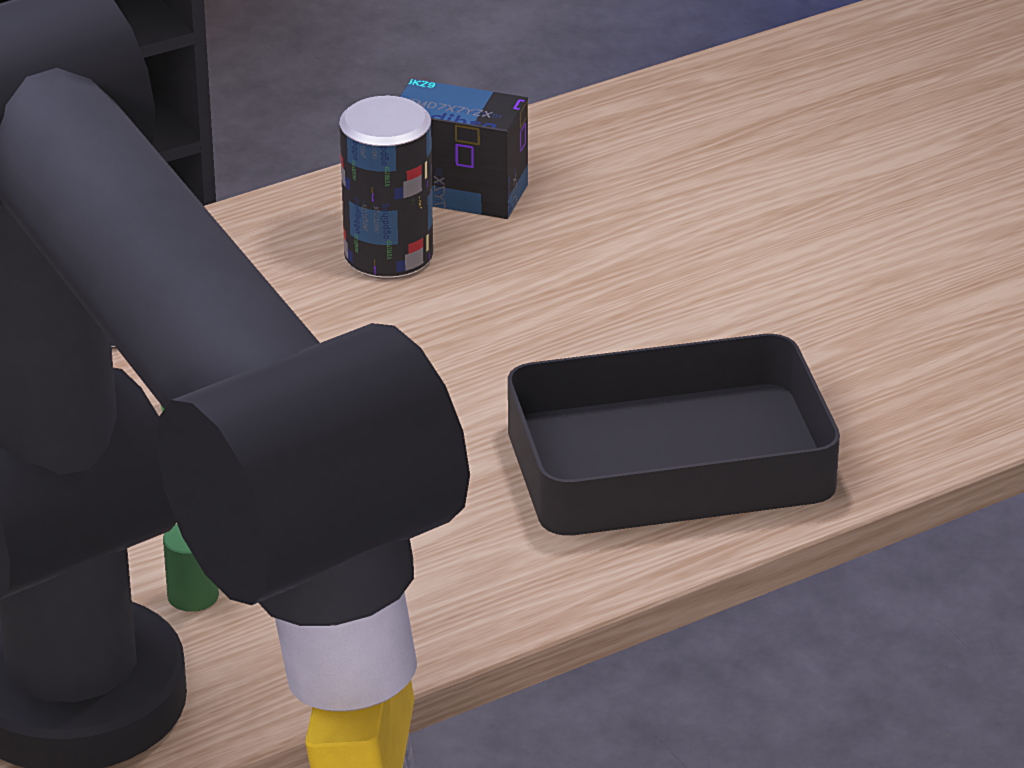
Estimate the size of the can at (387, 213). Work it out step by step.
True size ≈ 13.3 cm
Endpoints: (384, 96), (389, 278)
Size in pixels = √((389 - 384)² + (278 - 96)²) = 182 px
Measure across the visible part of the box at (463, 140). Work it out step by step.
True size ≈ 9.2 cm
Endpoints: (453, 209), (472, 88)
Size in pixels = √((472 - 453)² + (209 - 88)²) = 122 px
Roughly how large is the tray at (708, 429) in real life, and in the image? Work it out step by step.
True size ≈ 21.4 cm
Endpoints: (515, 453), (830, 414)
Size in pixels = √((830 - 515)² + (453 - 414)²) = 317 px
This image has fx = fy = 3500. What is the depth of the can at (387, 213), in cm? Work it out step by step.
Depth = focal length · true size / size in pixels = 3500 · 13.3 / 182 = 255.8 cm
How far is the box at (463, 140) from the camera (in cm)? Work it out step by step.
Depth = focal length · true size / size in pixels = 3500 · 9.2 / 122 = 263.9 cm
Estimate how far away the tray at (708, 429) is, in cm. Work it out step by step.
Depth = focal length · true size / size in pixels = 3500 · 21.4 / 317 = 236.3 cm
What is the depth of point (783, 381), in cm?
245.4
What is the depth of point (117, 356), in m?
2.50
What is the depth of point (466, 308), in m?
2.54
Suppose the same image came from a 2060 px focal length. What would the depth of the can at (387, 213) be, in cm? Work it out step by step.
Depth = focal length · true size / size in pixels = 2060 · 13.3 / 182 = 150.5 cm
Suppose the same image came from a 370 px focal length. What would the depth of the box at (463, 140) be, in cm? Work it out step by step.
Depth = focal length · true size / size in pixels = 370 · 9.2 / 122 = 27.9 cm
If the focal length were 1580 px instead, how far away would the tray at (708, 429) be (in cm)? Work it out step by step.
Depth = focal length · true size / size in pixels = 1580 · 21.4 / 317 = 106.7 cm
